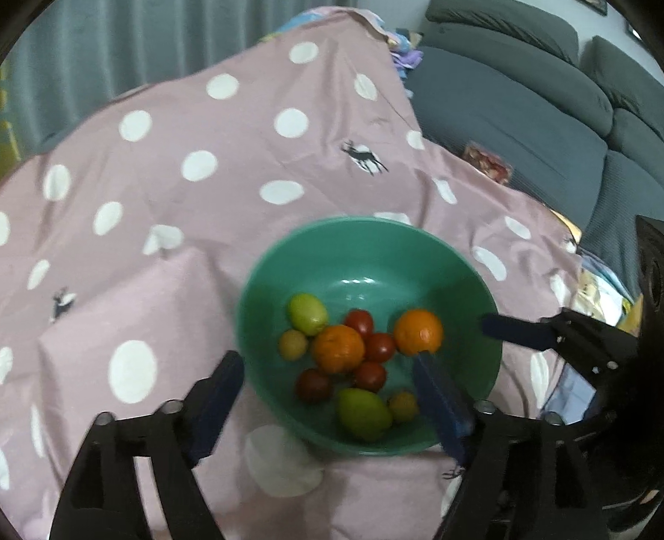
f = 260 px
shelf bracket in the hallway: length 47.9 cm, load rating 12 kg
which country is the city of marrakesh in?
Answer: marrakesh is in morocco.
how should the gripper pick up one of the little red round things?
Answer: gently, with a light squeeze
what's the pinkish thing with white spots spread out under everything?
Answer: a polka dot cloth
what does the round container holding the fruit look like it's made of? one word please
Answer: plastic
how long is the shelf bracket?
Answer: the shelf bracket is 47.9 cm long.
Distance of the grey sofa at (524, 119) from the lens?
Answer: 46.2 cm
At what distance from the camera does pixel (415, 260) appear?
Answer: 25.9 cm
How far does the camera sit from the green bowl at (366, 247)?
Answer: 26.6 cm
